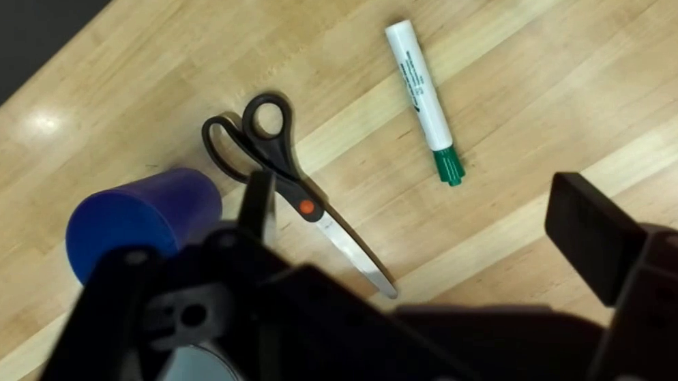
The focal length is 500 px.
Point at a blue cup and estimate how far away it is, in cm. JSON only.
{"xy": [151, 211], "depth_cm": 31.4}
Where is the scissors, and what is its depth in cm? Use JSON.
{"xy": [267, 148], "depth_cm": 38.1}
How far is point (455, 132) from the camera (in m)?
0.359
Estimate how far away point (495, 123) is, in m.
0.352
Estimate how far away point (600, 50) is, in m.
0.330
